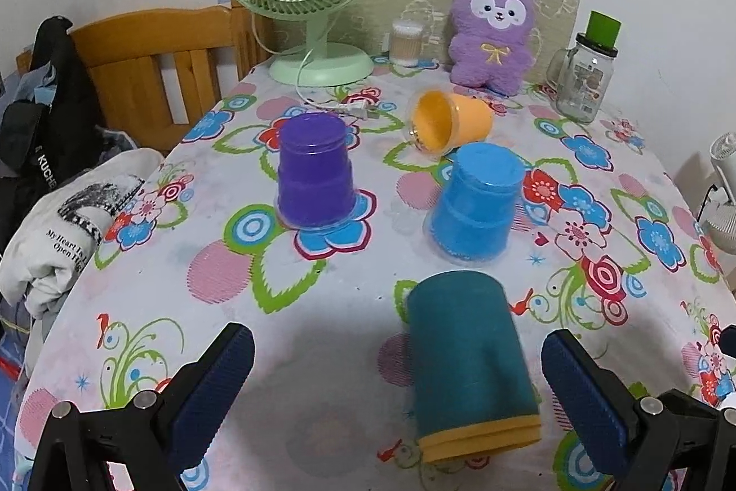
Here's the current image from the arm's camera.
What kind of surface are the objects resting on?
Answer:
They are on a table covered with a white cloth that has a colorful floral pattern.
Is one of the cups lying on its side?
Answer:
Yes, the orange cup is lying on its side.
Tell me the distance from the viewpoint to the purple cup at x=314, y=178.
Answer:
Roughly 0.253 m.
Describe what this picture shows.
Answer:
A gripper reaches over a table with a flowery cover, where several colorful cups stand or lie near a plush toy, a green fan and a glass jar.
